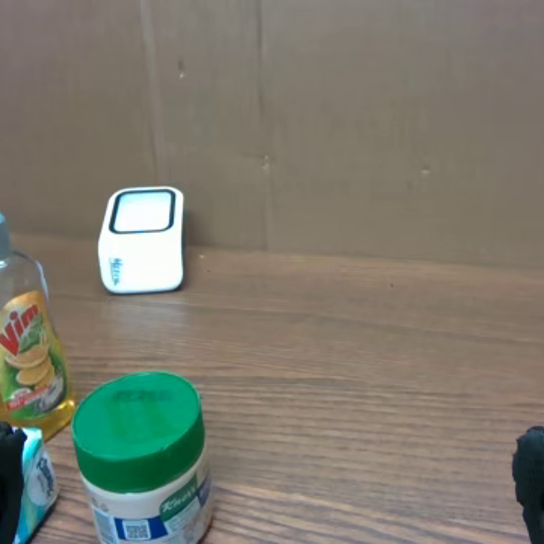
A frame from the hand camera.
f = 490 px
[INFO] shift to point the fingers at the green wipes packet at (38, 497) (millimetres): left by 141 / down by 165
[INFO] end effector lateral offset to the bottle at (11, 352) (millimetres): left by 174
[INFO] the jar left/right of gripper: left
